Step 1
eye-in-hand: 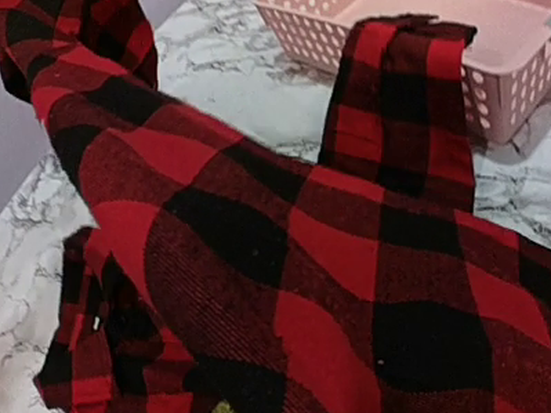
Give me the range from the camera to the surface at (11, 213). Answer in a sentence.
It's 57.7cm away.
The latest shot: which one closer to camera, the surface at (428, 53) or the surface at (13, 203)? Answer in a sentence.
It looks like the surface at (428, 53) is nearer.
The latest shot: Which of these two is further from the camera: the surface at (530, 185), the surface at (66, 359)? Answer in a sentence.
The surface at (66, 359), it's more distant.
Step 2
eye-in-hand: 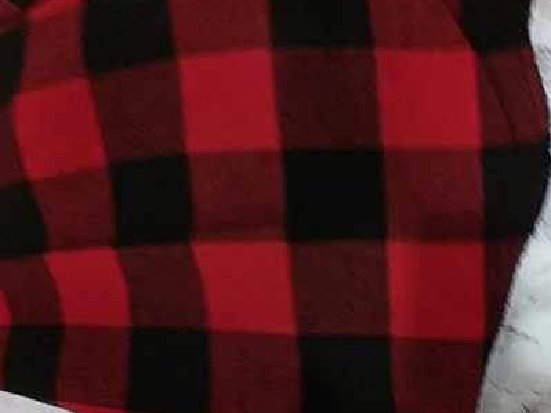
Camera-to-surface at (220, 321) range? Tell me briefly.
Maybe 19.5cm.
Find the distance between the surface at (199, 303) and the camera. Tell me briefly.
19.7cm, roughly.
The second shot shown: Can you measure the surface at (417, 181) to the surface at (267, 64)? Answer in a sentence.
I get 7.4cm.
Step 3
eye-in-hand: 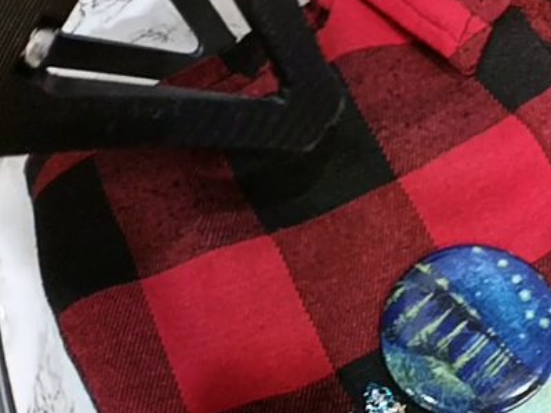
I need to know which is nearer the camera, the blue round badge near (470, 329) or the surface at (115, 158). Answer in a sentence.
Pretty sure it's the blue round badge near (470, 329).
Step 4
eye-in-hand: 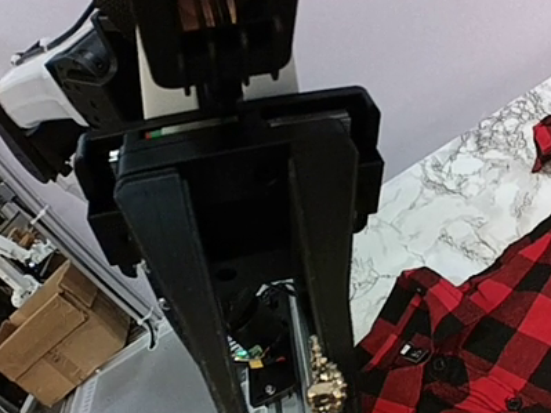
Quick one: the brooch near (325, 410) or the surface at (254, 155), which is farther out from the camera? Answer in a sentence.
The surface at (254, 155) is further.
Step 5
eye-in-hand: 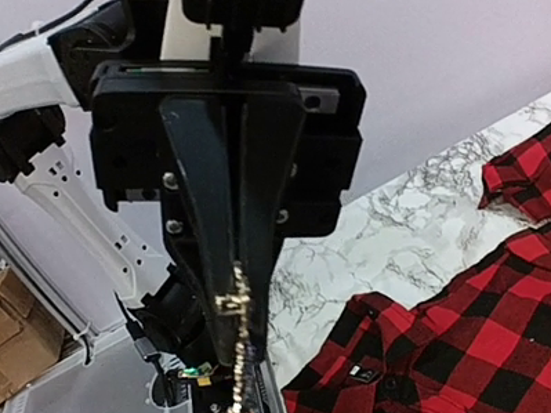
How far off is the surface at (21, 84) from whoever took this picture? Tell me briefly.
About 33.1cm.
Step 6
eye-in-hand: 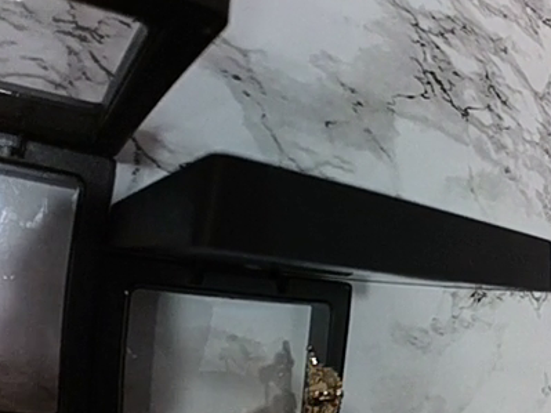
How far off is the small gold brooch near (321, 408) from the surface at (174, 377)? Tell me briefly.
Around 3.8cm, point to point.
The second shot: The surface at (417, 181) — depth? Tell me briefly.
Looks like 17.4cm.
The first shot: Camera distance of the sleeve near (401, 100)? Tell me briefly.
31.8cm or so.
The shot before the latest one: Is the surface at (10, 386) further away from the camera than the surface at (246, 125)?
Yes.
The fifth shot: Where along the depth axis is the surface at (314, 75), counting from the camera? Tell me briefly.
17.0cm, roughly.
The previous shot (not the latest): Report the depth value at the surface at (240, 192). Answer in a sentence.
It's roughly 13.1cm from the lens.
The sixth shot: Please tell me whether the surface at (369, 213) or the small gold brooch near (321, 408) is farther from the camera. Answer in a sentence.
The small gold brooch near (321, 408) is the farther one.
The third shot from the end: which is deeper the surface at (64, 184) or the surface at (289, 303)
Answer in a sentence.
I think the surface at (289, 303).
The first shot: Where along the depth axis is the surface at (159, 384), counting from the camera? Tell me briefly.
Around 30.9cm.
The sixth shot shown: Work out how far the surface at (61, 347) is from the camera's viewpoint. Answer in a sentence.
It's about 9.6cm away.
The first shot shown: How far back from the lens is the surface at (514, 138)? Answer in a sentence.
That's 32.7cm.
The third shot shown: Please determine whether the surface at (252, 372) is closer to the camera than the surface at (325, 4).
Yes.
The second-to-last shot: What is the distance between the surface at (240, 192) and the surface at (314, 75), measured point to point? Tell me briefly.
6.3cm
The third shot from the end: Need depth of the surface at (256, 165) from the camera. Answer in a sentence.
I'd say 13.8cm.
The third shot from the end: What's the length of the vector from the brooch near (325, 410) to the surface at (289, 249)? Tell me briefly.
Close to 7.5cm.
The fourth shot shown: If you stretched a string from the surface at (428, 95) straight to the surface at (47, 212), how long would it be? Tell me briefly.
Around 63.6cm.
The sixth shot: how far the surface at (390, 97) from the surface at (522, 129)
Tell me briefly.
approx 8.9cm
